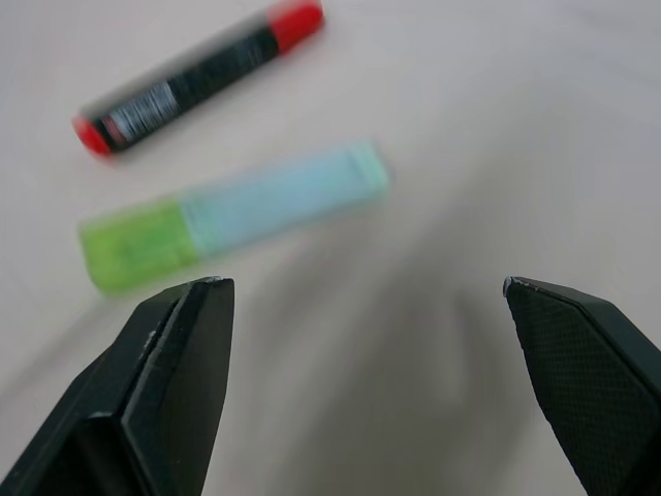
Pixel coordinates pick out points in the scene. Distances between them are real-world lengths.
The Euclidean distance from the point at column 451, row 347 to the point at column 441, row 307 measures 1.3 cm.
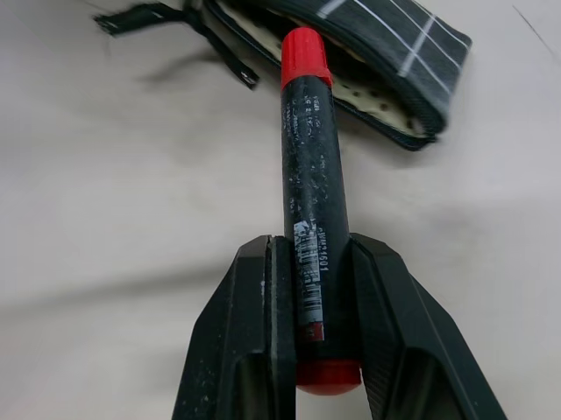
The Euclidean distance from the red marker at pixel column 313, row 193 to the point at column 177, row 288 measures 7.2 cm.
